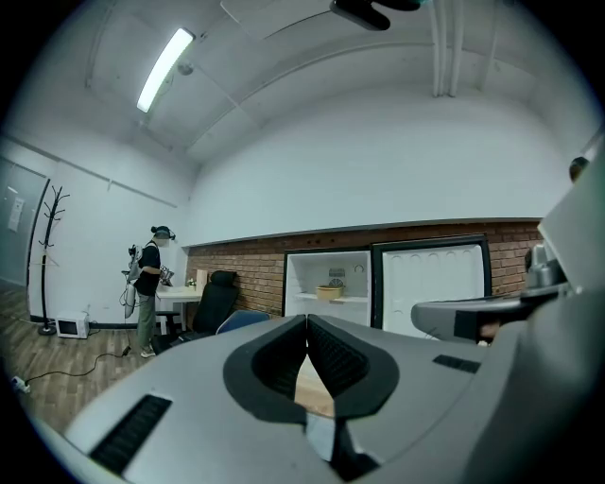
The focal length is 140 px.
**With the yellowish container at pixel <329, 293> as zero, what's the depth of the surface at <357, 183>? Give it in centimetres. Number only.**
31.1

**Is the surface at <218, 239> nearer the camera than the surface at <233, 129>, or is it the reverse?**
surface at <218, 239>

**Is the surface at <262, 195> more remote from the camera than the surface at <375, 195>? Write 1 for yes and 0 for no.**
1

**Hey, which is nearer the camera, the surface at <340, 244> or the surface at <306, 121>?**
surface at <340, 244>

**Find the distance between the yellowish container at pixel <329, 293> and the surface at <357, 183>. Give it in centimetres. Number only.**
74.9

